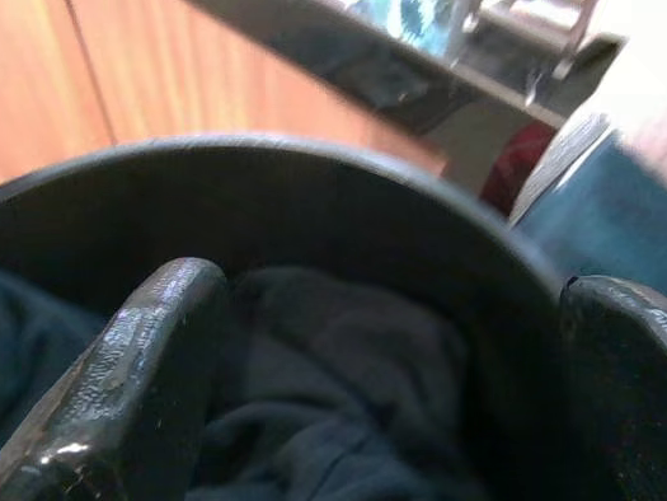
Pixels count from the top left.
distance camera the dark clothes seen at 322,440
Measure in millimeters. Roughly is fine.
191

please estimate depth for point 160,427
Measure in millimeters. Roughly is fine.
68

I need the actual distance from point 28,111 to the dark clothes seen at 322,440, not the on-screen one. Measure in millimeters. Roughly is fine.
1056

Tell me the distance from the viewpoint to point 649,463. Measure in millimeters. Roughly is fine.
73

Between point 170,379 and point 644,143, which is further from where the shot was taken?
point 644,143

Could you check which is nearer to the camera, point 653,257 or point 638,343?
point 638,343

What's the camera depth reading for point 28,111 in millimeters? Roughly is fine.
1005

